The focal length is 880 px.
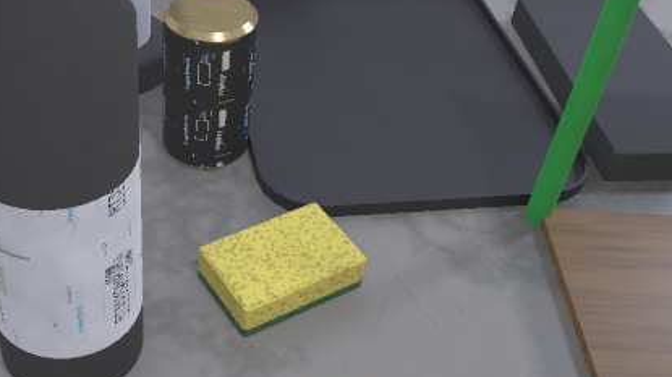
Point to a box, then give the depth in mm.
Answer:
[638, 97], 749 mm

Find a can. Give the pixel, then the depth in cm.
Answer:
(208, 76), 59.9 cm

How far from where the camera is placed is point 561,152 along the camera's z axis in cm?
62.1

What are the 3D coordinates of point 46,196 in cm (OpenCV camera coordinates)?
(-13.3, 0.4, 39.1)

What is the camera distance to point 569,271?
24.54 inches

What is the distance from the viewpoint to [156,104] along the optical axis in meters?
0.711

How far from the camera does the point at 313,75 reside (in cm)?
76.2

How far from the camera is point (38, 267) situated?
1.387 ft

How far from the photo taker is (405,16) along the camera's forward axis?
0.849m

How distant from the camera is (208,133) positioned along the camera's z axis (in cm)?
63.3

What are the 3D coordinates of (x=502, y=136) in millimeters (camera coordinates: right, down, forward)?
(130, -42, 732)

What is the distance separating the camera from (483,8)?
86.7cm
